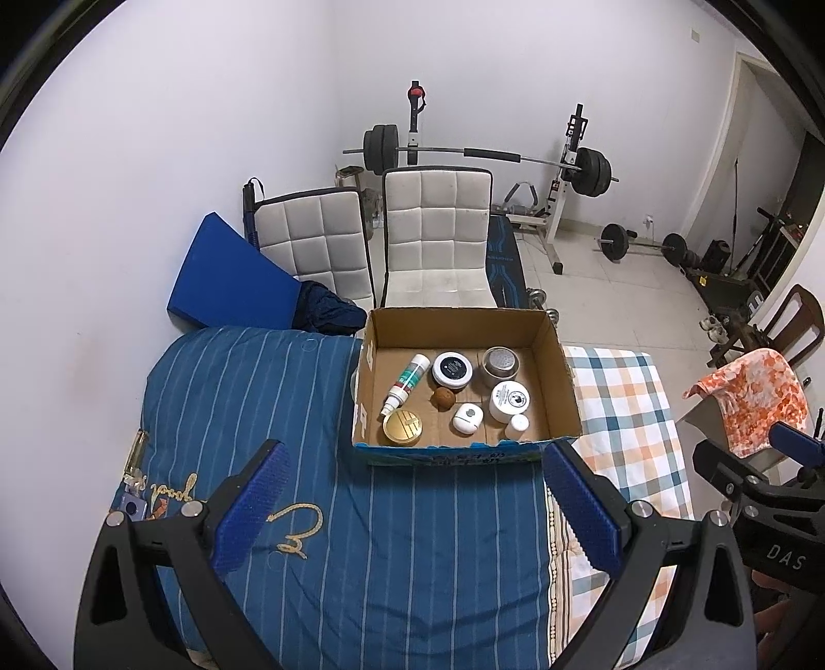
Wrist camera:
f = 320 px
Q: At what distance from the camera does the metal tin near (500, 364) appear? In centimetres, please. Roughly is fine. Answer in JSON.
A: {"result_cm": 54}
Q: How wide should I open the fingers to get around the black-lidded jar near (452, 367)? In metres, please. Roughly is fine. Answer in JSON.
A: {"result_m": 0.07}
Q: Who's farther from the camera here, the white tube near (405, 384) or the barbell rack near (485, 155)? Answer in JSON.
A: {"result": "barbell rack"}
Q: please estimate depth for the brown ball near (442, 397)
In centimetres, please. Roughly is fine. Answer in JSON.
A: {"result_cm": 55}
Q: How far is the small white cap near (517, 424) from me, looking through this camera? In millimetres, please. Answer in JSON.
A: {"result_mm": 489}
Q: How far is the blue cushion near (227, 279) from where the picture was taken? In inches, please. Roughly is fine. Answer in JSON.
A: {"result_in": 29}
